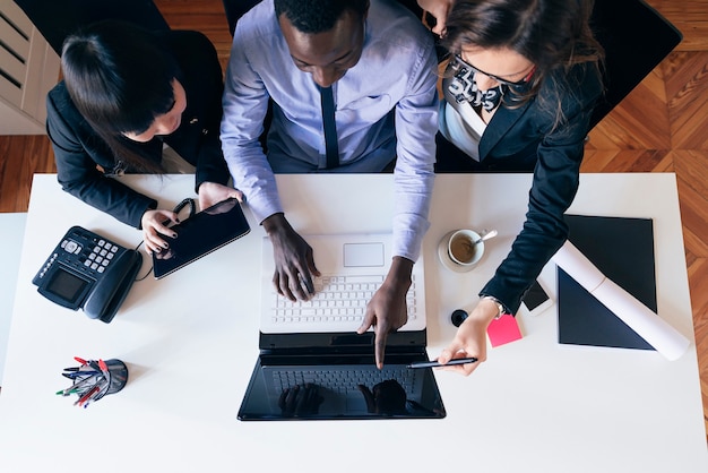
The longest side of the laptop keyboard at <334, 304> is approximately 1.0 feet.
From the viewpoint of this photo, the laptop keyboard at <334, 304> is 5.3 feet away.
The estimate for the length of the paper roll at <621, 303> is 1.1 feet.
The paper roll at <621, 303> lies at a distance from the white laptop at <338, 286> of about 1.9 feet.
